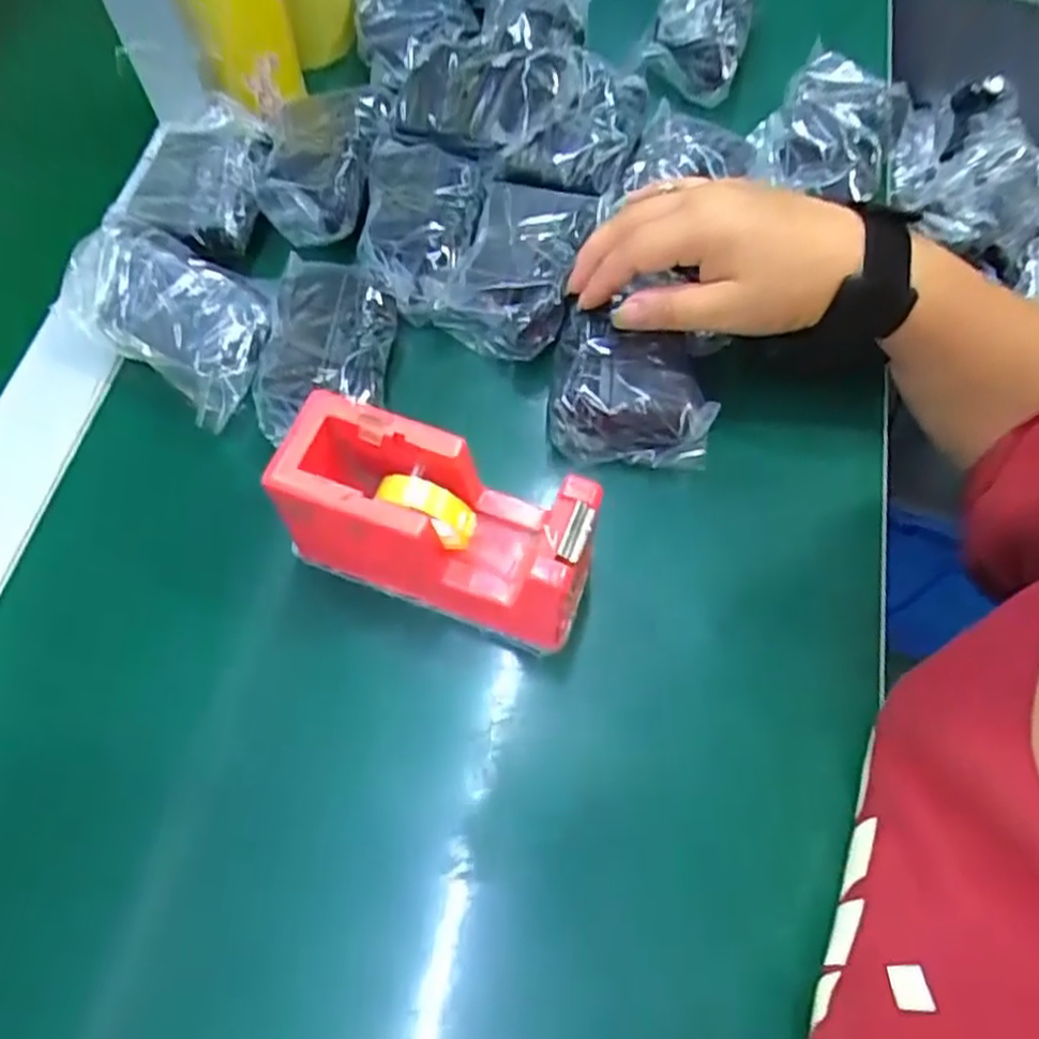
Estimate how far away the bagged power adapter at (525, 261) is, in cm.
41.8
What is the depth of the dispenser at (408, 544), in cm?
33.4
